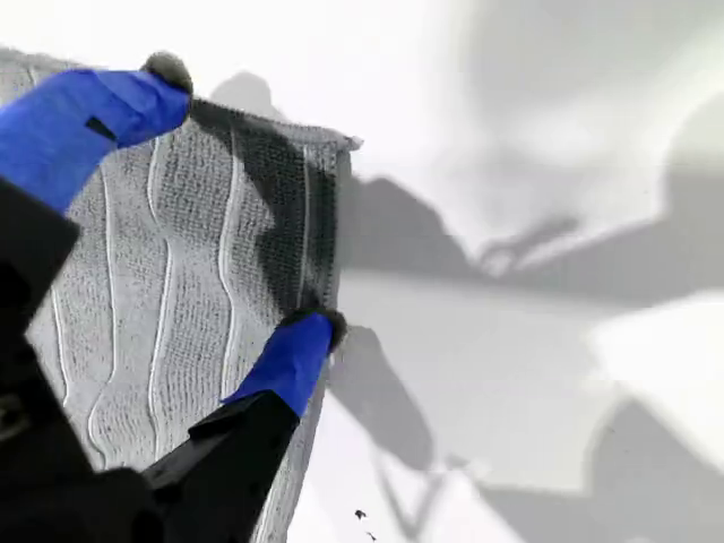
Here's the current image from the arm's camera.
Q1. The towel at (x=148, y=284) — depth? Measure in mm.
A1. 168 mm

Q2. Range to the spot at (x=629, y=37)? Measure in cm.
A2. 10.5 cm

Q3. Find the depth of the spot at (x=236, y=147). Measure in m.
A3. 0.143 m

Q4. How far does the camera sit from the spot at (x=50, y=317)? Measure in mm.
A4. 182 mm

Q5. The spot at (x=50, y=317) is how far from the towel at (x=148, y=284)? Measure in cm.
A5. 4.4 cm

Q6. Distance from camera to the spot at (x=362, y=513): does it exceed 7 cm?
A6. yes

